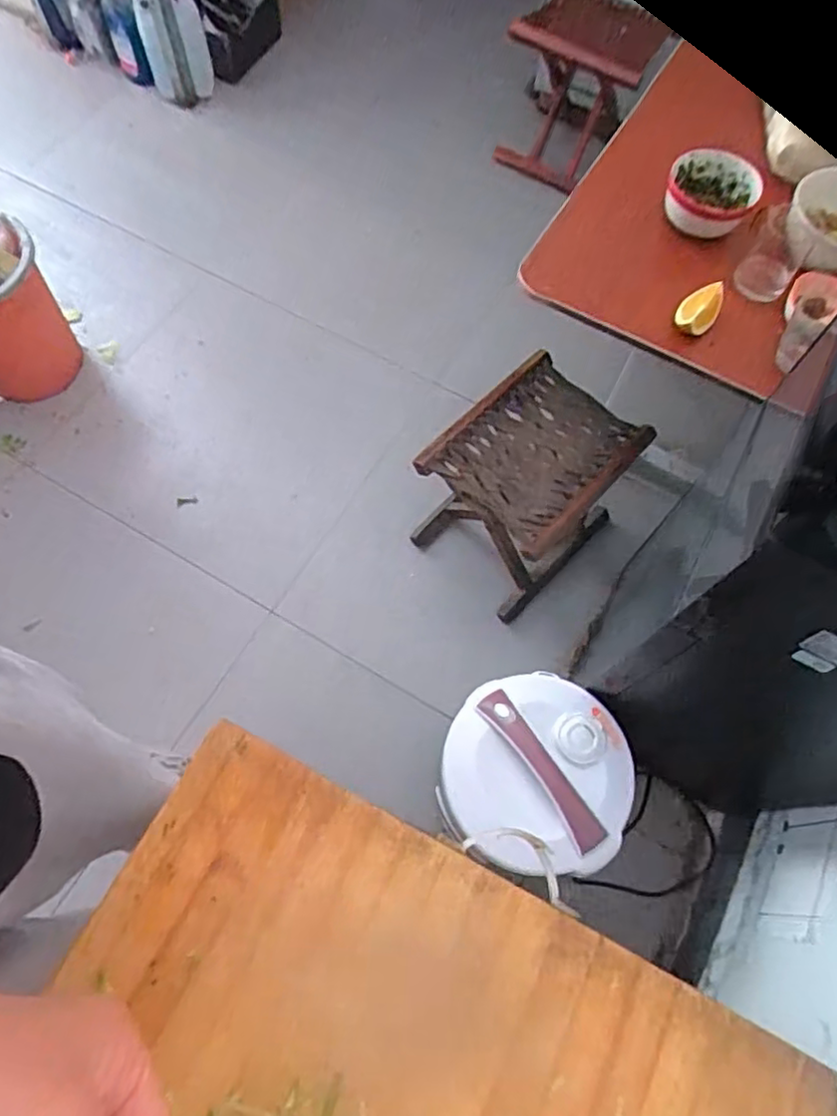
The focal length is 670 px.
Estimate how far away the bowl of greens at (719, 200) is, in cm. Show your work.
Edges: (664, 193), (762, 193)
Actual size: about 14.6 cm
Apparent size = 762 - 664 = 98 px
Depth = focal length * actual size / apparent size = 670 * 14.6 / 98 = 99.8 cm
